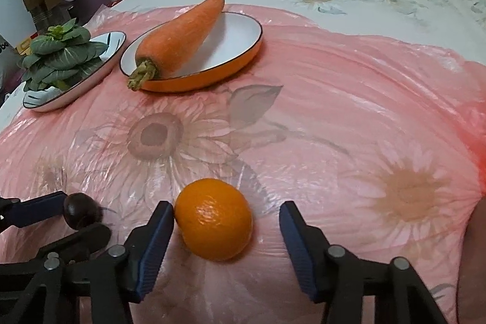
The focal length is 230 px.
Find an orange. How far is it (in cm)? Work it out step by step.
Location: (213, 214)
Opposite edges: (181, 232), (248, 205)
Size in pixels = sqrt((248 - 181)^2 + (232 - 205)^2) = 72 px
True size: about 3.6 cm
Distance from the camera = focal length * true size / size in pixels = 230 * 3.6 / 72 = 11.5 cm
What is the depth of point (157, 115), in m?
0.20
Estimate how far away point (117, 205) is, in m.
0.14
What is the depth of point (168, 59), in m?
0.20
